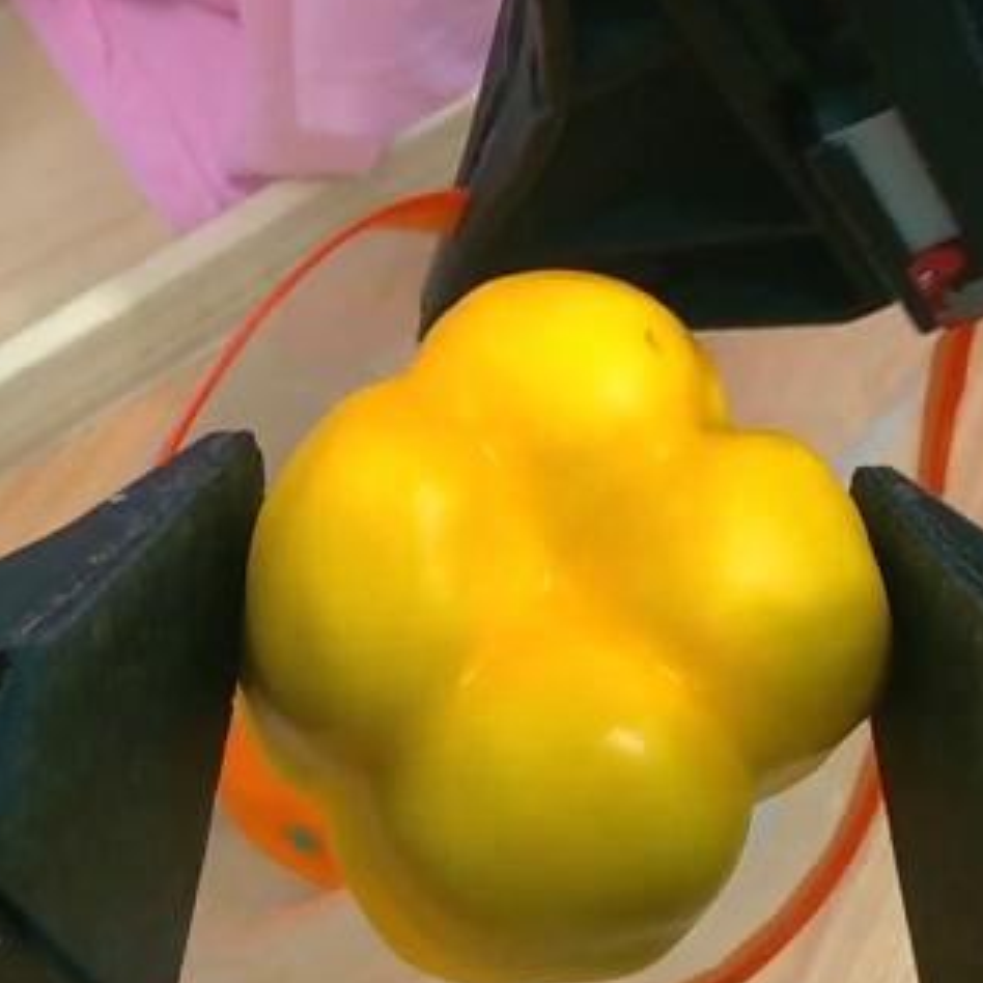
- how far away is the yellow pepper from the camera in this shot
Measure in centimeters. Tell me briefly.
- Estimated at 11.5cm.
- Do you know how wide the yellow pepper is? Measure in centimeters. Answer in a sentence.
- It's about 5.7cm across.
